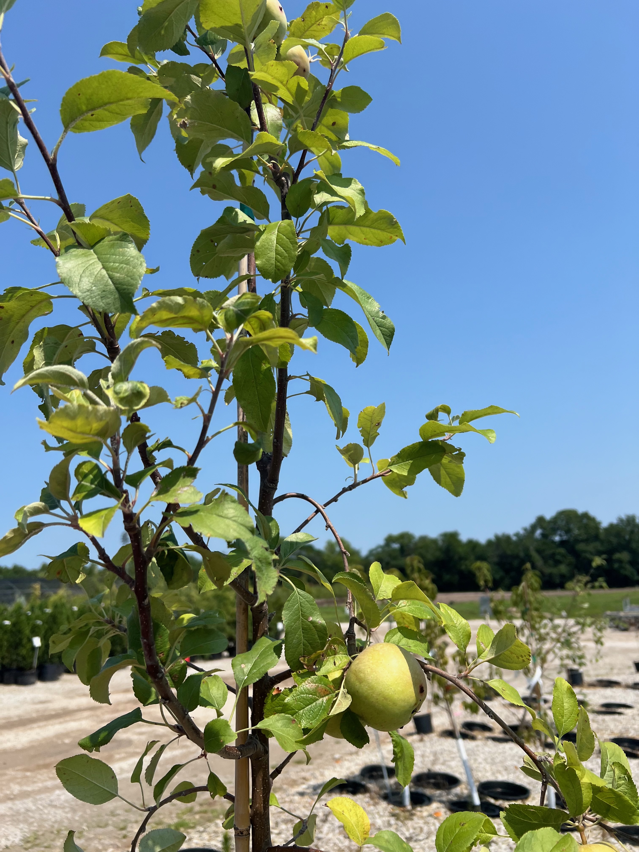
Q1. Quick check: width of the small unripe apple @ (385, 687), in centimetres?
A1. The small unripe apple @ (385, 687): about 6.6cm.

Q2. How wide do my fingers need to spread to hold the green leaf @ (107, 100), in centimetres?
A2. 3.7cm wide.

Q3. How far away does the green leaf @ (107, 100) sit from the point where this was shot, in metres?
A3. It's about 0.535m away.

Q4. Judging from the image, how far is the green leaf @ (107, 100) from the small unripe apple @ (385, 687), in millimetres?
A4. I get 461mm.

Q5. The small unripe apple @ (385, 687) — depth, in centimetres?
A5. That's 57.2cm.

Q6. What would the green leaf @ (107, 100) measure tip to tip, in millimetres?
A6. I'd put the green leaf @ (107, 100) at 75mm.

